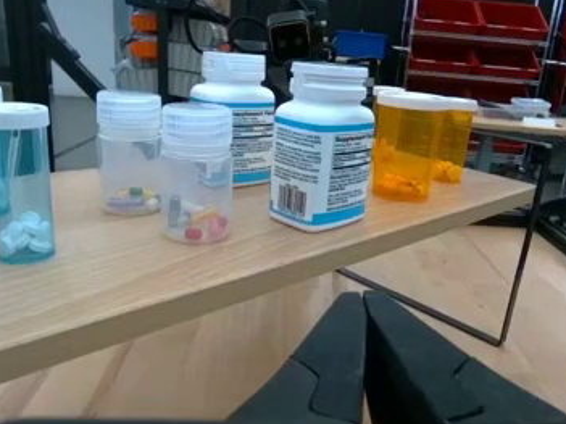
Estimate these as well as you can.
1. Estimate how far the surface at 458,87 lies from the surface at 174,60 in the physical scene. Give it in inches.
It's about 102.9 inches.
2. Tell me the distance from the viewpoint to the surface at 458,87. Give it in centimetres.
The depth is 428.8 centimetres.
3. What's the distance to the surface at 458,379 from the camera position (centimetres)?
About 6.5 centimetres.
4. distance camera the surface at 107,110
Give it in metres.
It's roughly 0.271 metres from the lens.
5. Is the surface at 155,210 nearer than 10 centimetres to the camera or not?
No
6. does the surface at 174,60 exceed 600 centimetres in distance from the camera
No
